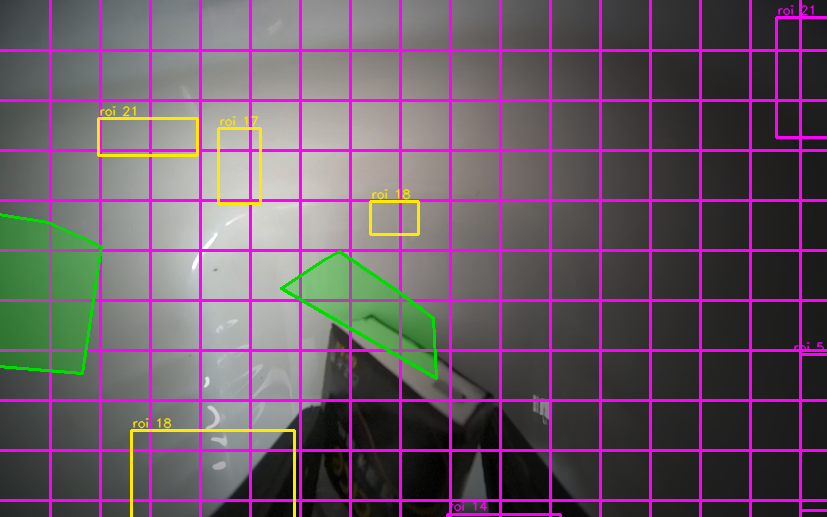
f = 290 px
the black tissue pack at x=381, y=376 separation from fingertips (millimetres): 28
